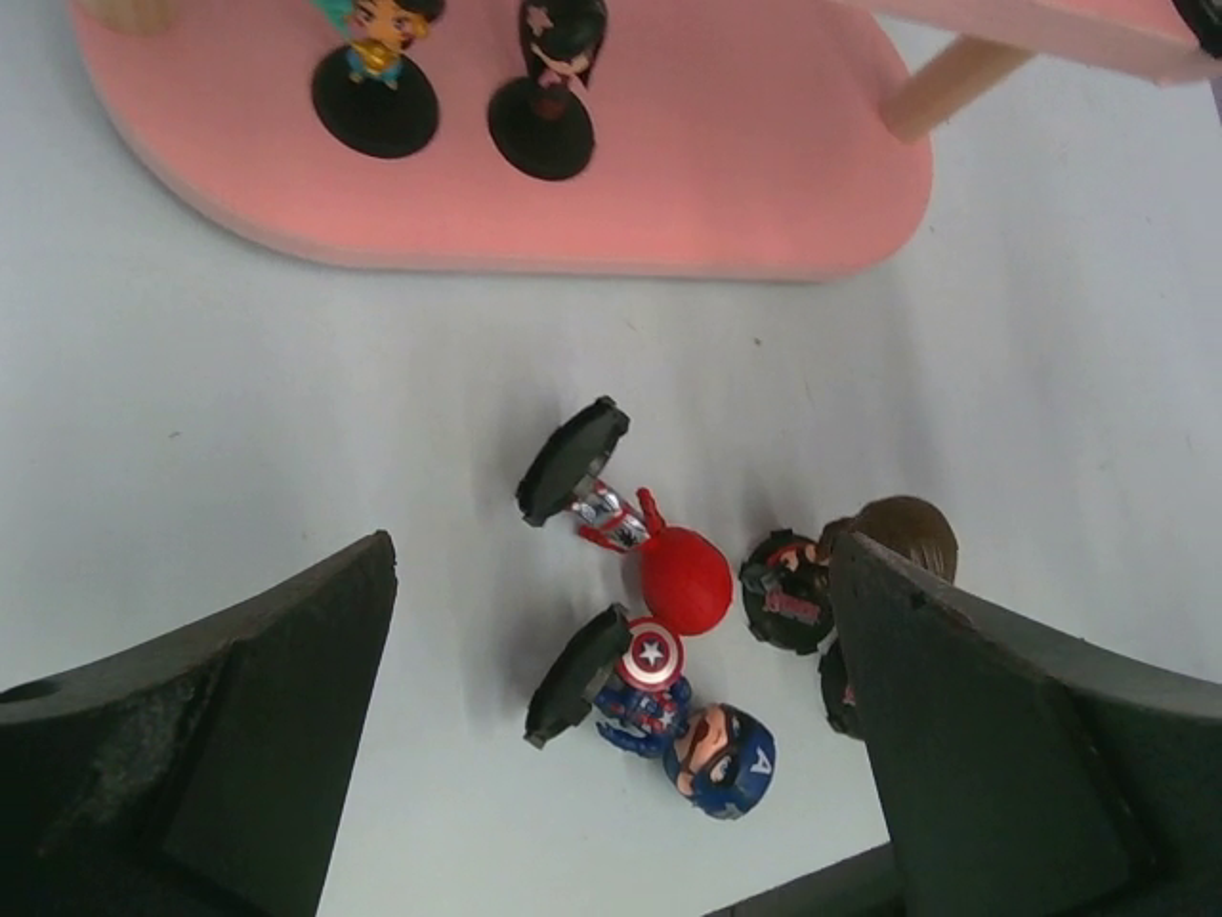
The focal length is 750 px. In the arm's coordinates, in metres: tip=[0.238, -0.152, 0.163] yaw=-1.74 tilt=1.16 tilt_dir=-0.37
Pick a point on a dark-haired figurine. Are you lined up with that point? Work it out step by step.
Dark-haired figurine: pixel (375, 100)
Where the gripper would land if it went straight down: (446, 596)
Offset right in the picture ≈ -0.044 m
Offset up in the picture ≈ 0.179 m
Picture right, in the arm's axes = (cos(yaw), sin(yaw)) = (cos(-1.74), sin(-1.74)) = (-0.168, -0.986)
Picture up, in the arm's axes = (-sin(yaw), cos(yaw)) = (0.986, -0.168)
Move = offset right × picture right + offset up × picture up = -0.044 × (-0.168, -0.986) + 0.179 × (0.986, -0.168) = (0.184, 0.013) m
Goal = tip + move = (0.238, -0.152) + (0.184, 0.013) = (0.422, -0.139) m
Length of the move = √(0.184² + 0.013²) = 0.184 m
Lined up (within 0.02 m)? 0.184 ≥ 0.02, so no
